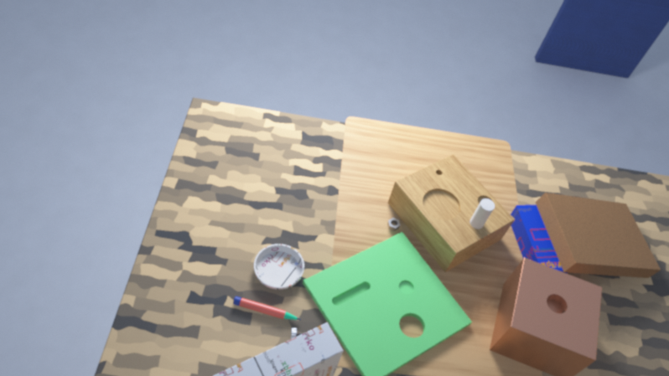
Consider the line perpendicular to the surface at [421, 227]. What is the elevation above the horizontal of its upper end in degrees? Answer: about 0 deg
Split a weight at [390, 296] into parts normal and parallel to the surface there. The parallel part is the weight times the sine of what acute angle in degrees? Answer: about 0 deg
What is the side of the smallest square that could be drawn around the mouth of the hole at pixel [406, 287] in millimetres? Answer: about 21 mm
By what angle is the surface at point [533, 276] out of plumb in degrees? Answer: about 90 deg
